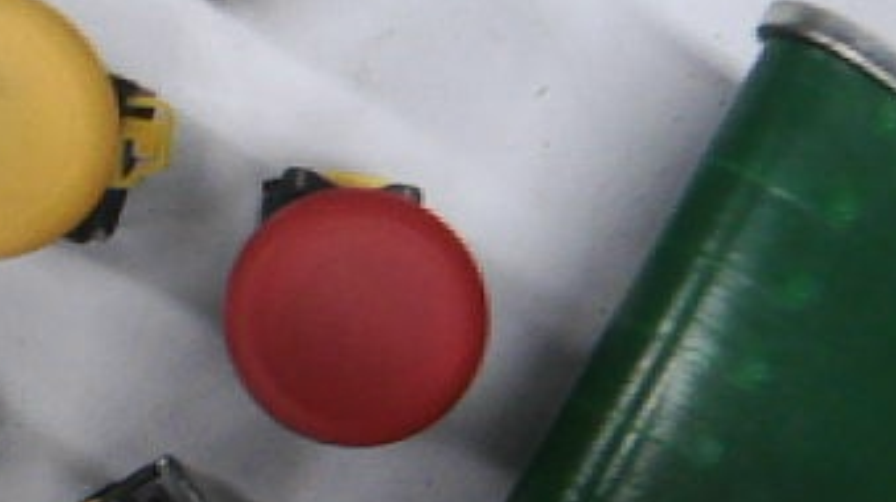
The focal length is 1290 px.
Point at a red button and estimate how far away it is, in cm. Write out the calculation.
Location: (358, 318)
Endpoints: (239, 259), (471, 374)
Span in the image = √((471 - 239)² + (374 - 259)²) = 259 px
Real span ≈ 3.7 cm
Distance from the camera = focal length · real span / span in the image = 1290 · 3.7 / 259 = 18.4 cm
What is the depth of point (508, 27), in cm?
26.2
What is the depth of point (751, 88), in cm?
21.2
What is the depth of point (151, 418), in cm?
25.4
